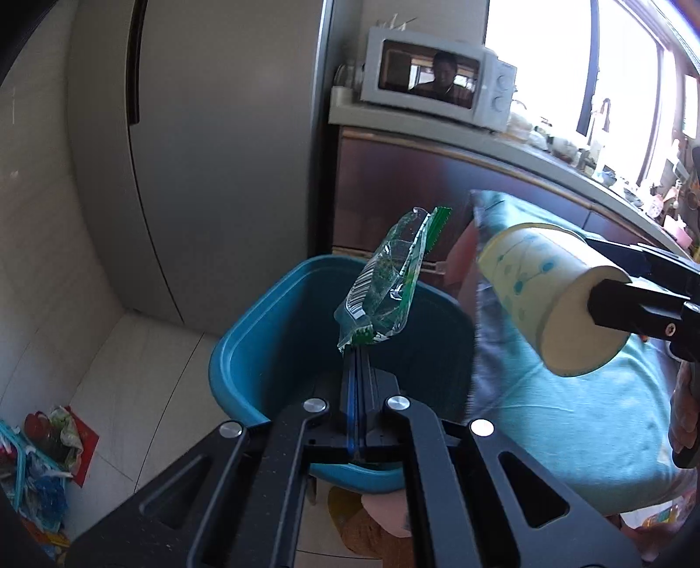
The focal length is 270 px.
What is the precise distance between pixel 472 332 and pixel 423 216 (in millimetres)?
144

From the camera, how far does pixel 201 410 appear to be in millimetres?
726

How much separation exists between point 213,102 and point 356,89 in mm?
424

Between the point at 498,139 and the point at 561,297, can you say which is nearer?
the point at 561,297

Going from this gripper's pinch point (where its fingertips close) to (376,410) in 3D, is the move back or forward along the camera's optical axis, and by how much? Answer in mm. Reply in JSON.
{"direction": "back", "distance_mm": 52}

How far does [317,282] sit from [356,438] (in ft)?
0.757

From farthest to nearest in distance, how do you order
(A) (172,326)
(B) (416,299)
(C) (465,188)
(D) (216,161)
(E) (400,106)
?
(A) (172,326) > (E) (400,106) > (C) (465,188) > (D) (216,161) > (B) (416,299)

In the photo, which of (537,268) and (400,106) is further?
(400,106)

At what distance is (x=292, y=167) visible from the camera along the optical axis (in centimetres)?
50.7

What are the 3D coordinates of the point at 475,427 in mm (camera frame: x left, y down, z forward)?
(-35, 42, 63)

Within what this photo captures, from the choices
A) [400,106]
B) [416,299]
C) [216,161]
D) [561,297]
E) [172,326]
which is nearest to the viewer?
[561,297]

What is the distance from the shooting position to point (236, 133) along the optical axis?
1.514 ft

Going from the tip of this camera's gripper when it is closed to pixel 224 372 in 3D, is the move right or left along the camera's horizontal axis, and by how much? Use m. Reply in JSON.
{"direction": "left", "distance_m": 0.095}

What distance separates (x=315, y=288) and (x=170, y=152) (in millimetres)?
547

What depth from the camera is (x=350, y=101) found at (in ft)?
1.981

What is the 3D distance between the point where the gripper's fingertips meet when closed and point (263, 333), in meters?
0.138

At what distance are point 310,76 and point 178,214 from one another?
1.609 ft

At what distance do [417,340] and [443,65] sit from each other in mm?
735

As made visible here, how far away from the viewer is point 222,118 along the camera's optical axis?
0.437m

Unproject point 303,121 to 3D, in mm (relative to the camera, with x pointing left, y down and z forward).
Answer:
(93, -307, 443)

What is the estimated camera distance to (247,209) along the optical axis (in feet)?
1.896

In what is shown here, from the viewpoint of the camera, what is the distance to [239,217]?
595 millimetres

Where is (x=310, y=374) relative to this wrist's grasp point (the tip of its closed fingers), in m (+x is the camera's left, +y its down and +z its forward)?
(0.057, 0.091, 0.217)

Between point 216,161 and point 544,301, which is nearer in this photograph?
point 544,301

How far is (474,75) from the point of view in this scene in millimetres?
528

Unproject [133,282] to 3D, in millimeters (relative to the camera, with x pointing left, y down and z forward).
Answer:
(876, 1, 813)

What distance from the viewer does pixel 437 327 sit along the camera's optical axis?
277mm
